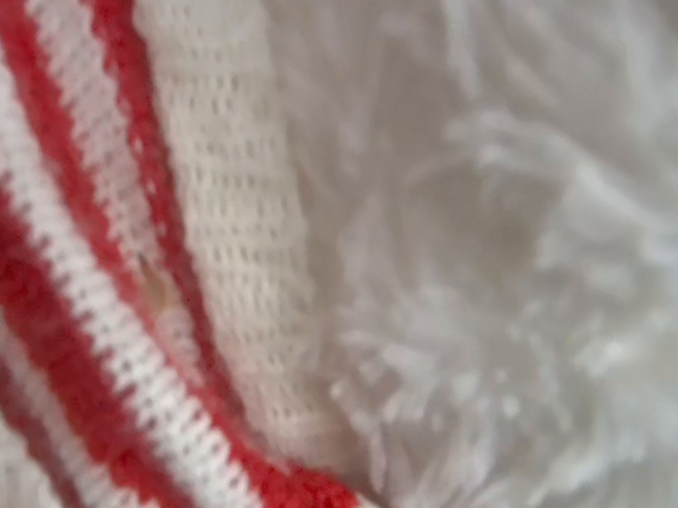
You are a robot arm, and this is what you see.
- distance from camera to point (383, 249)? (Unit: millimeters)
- Its depth is about 75 millimeters.
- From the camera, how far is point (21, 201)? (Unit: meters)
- About 0.073 meters from the camera.
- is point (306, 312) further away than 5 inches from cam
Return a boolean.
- False
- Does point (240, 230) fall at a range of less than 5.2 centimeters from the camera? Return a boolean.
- False
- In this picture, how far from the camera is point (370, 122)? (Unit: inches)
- I'd estimate 3.0 inches.
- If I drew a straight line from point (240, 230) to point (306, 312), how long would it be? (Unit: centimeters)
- Somewhere around 1.2 centimeters.
